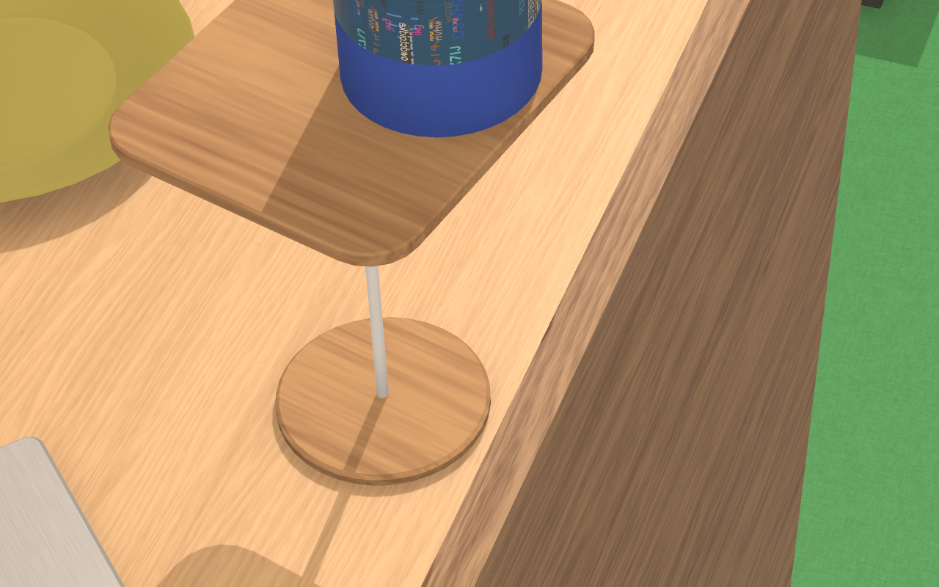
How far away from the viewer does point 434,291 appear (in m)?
1.21

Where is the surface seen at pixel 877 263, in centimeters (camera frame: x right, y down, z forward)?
(43.6, -3.2, 246.0)

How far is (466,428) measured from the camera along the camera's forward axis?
44.60 inches

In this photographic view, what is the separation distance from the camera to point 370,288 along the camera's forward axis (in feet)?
3.58

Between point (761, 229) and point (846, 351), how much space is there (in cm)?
102.0

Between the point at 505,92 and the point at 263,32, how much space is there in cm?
12.4

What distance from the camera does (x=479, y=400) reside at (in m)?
1.15

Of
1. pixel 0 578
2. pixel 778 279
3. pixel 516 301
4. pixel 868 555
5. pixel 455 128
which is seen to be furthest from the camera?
pixel 868 555

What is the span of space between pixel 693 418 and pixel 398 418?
0.24 m

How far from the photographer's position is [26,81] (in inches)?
52.25

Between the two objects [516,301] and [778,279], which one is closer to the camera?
[516,301]

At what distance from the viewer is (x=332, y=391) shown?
3.779 feet

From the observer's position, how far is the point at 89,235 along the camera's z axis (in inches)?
48.99

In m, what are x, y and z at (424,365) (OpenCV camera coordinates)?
(-0.023, 0.036, 1.162)

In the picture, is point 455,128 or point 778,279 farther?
point 778,279

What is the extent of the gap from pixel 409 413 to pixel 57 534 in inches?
7.15

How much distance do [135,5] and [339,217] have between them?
0.46 meters

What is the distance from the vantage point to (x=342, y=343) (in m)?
1.17

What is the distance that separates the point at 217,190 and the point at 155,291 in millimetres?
273

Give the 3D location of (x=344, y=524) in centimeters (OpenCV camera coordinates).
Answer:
(-6.0, 11.1, 110.4)

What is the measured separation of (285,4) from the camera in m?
1.03

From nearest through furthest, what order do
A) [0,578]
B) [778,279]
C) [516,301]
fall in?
[0,578] < [516,301] < [778,279]

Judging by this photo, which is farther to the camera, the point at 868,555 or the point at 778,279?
the point at 868,555
